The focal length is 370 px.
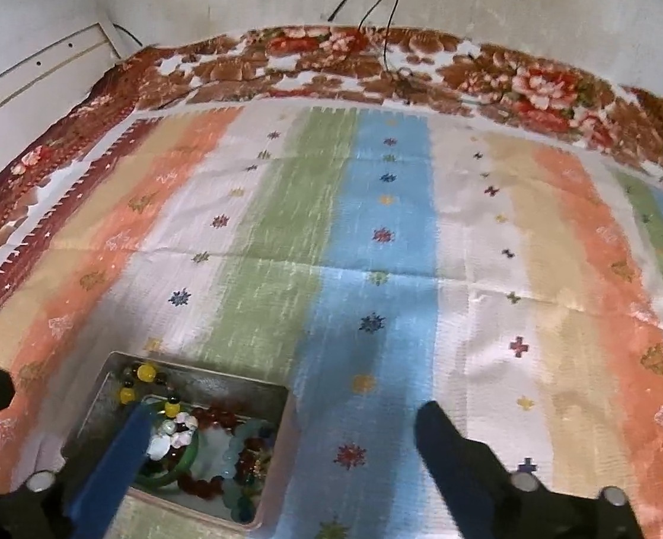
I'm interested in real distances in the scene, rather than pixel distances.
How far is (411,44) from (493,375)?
883 millimetres

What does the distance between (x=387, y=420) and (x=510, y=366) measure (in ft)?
0.414

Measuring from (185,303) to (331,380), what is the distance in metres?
0.166

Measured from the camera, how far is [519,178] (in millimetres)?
488

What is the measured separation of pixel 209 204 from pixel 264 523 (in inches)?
15.13

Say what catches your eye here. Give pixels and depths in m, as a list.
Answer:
- floral blanket [541, 80]: 0.707 m
- striped cloth [392, 222]: 0.415 m

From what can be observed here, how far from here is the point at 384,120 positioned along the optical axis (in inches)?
23.98

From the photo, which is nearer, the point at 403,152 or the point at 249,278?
the point at 249,278

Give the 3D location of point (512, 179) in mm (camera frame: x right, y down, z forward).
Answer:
(270, -138, 485)

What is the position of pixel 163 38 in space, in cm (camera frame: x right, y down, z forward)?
(-54.6, -83.6, 99.5)

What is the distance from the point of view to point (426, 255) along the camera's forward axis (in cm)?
38.0

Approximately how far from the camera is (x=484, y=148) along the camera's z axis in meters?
0.554

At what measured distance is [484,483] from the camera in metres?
0.070

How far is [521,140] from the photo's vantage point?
0.588 metres

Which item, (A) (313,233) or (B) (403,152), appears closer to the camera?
(A) (313,233)

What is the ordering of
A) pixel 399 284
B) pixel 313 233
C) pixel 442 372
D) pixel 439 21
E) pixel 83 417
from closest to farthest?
1. pixel 83 417
2. pixel 442 372
3. pixel 399 284
4. pixel 313 233
5. pixel 439 21

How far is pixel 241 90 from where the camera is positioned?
73.7cm

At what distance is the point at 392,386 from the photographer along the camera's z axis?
0.916ft
